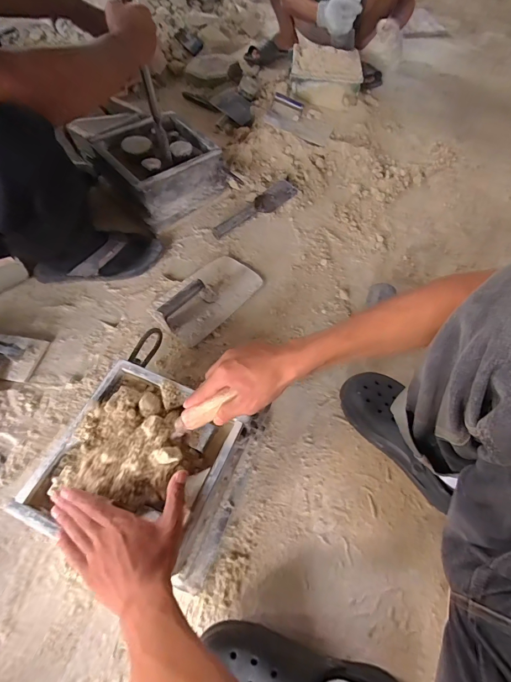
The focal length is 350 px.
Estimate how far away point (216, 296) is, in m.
0.709
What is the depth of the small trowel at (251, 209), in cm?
91.7
